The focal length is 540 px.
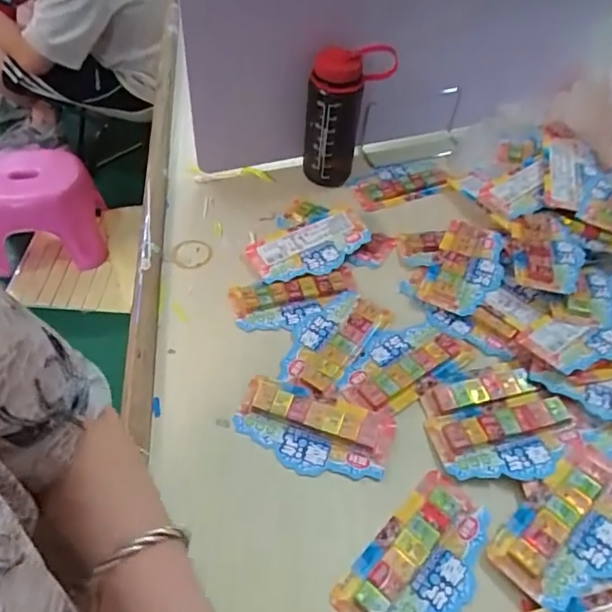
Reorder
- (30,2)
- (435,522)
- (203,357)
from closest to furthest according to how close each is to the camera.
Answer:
1. (435,522)
2. (203,357)
3. (30,2)

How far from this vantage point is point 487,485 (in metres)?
0.479

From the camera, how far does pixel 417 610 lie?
42.0cm

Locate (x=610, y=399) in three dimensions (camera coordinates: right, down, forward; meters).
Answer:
(0.287, 0.087, 0.517)

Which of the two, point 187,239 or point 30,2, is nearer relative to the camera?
point 187,239

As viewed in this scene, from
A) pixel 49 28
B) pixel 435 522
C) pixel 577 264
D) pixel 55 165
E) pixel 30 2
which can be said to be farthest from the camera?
pixel 30 2

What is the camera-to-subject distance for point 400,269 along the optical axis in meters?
0.644

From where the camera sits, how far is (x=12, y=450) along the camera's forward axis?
0.276 metres

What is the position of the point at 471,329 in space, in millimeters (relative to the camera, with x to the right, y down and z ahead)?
(178, 26, 588)

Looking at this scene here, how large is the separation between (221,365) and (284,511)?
6.18 inches

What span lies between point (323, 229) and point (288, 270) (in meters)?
0.075

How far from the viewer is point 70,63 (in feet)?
4.901

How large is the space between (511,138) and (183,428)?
0.609 meters

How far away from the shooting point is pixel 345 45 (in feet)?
1.908

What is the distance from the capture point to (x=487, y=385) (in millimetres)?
537

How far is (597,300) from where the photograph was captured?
60.0cm

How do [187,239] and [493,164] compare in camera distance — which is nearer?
[187,239]

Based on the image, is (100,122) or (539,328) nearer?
(539,328)

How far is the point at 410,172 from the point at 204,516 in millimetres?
526

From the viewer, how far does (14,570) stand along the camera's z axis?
0.231 metres

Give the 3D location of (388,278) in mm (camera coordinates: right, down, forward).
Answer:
(97, -32, 636)

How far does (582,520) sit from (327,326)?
0.287 meters

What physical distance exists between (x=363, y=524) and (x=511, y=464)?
0.490 feet
